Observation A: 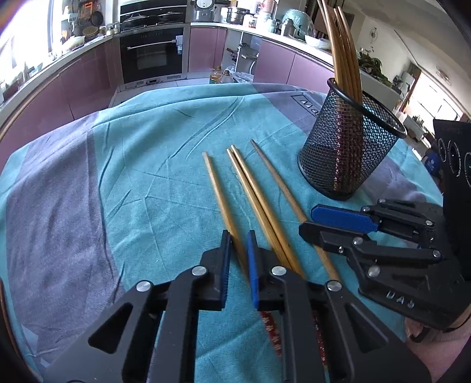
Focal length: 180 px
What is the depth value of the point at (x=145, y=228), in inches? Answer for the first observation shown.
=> 4.8 inches
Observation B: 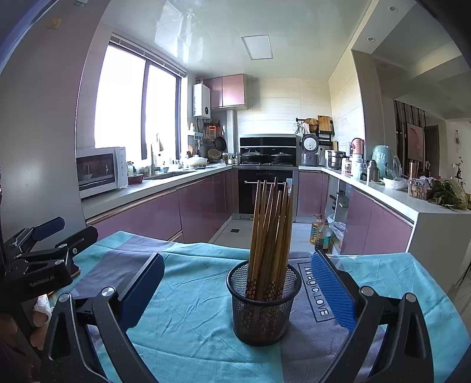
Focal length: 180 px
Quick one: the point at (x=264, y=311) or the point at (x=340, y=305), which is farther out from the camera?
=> The point at (x=264, y=311)
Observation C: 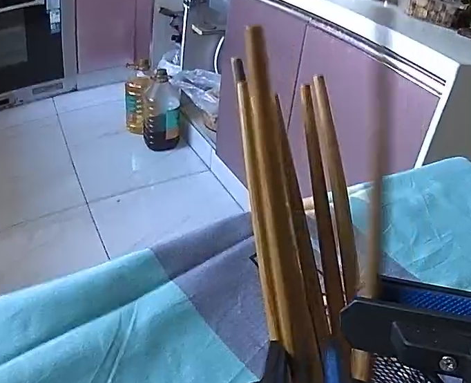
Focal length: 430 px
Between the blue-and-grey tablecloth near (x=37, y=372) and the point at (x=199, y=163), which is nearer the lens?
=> The blue-and-grey tablecloth near (x=37, y=372)
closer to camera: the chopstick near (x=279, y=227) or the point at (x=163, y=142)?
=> The chopstick near (x=279, y=227)
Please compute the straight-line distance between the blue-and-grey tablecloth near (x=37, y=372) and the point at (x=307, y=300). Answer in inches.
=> 7.7 inches
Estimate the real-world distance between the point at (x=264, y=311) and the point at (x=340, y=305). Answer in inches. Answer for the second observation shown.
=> 4.6 inches
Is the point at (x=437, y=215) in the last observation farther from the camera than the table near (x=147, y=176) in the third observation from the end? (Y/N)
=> Y
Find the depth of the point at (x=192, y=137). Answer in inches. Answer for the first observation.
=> 7.3 inches
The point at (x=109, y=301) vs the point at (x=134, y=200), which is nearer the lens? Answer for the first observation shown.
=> The point at (x=109, y=301)
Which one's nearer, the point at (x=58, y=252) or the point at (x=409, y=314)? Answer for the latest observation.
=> The point at (x=409, y=314)
